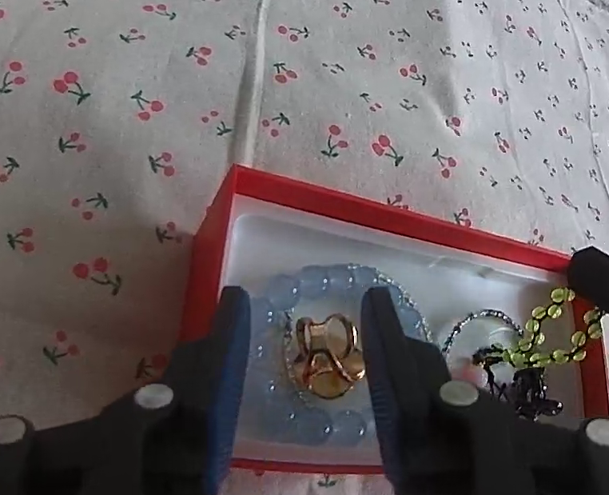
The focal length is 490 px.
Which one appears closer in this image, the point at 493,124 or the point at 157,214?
the point at 157,214

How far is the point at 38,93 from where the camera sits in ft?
0.596

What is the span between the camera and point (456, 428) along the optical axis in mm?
73

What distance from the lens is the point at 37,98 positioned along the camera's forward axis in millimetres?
181

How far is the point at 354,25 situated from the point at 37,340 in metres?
0.243

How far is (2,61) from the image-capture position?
17.9 cm

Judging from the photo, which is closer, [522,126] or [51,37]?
[51,37]

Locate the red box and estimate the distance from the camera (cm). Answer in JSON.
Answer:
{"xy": [364, 209], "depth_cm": 17.1}

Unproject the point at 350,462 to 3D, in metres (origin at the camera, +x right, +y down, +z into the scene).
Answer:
(0.013, 0.063, 0.132)

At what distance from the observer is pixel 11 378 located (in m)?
0.140

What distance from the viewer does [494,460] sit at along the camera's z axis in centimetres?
6.4

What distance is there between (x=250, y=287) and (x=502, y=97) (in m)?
0.249

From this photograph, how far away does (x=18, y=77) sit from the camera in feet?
0.589

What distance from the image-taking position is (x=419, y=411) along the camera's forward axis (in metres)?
0.077

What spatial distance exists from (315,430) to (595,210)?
0.286 m

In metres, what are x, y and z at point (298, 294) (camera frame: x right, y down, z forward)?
(-0.002, 0.015, 0.159)

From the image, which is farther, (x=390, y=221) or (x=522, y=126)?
(x=522, y=126)

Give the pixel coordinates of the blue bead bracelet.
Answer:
(316, 285)

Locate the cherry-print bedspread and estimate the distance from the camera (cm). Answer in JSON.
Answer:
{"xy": [4, 37], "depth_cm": 18.2}

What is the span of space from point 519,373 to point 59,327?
0.567ft
